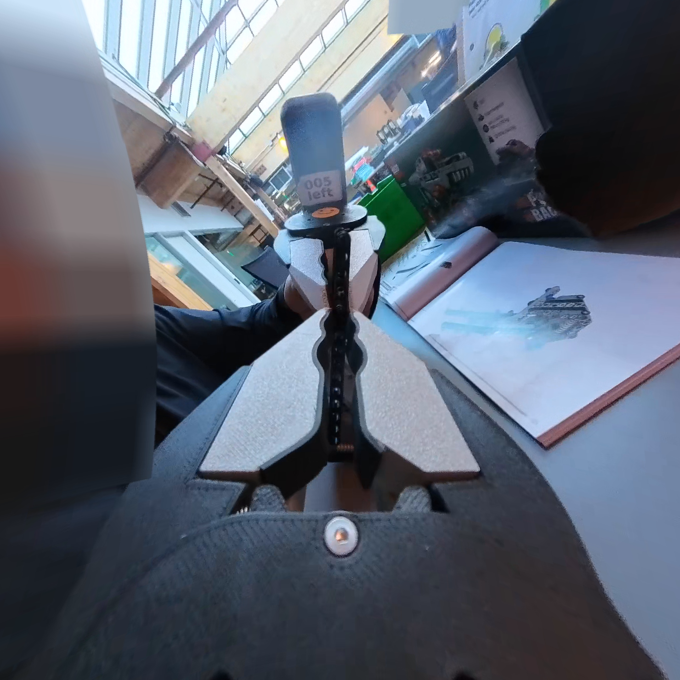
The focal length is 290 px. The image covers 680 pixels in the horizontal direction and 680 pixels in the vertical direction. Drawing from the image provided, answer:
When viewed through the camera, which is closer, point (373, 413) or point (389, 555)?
point (389, 555)

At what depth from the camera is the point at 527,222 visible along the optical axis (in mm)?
263

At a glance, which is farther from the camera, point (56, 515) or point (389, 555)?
point (56, 515)

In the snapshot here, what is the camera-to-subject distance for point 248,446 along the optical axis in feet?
0.23

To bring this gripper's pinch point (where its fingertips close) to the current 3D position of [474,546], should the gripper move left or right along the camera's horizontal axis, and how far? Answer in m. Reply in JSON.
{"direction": "right", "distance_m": 0.023}

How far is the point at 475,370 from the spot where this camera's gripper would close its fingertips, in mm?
114

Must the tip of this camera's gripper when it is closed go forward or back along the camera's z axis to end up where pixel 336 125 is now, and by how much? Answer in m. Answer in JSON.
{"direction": "forward", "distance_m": 0.066}

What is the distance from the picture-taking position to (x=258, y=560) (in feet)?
0.15

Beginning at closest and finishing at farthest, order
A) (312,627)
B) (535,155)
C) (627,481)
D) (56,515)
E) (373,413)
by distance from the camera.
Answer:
1. (312,627)
2. (373,413)
3. (627,481)
4. (535,155)
5. (56,515)

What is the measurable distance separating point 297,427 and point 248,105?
244.13 inches

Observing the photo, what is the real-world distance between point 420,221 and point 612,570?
0.55 m

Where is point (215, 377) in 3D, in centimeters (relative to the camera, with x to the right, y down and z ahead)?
(-19.8, 6.0, 45.2)

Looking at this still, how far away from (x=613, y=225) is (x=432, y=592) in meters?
0.26

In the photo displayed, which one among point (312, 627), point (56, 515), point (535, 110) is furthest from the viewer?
point (56, 515)

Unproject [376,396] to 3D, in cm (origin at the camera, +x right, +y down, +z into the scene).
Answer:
(1.1, 1.7, 8.5)

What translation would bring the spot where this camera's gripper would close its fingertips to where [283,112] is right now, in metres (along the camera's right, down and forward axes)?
(-0.041, -0.153, 0.057)

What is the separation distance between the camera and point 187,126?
15.445ft

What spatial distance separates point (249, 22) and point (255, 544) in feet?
23.40

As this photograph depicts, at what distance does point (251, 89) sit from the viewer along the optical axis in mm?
4608

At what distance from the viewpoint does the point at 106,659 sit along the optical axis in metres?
0.04

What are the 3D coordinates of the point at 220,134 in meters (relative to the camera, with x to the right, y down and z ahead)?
(-2.002, -3.448, 4.793)

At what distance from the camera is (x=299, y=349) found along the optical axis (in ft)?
0.34

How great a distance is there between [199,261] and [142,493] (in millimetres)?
5521

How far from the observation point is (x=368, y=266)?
0.622 ft

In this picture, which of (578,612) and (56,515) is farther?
(56,515)

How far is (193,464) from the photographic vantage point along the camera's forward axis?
0.07 metres
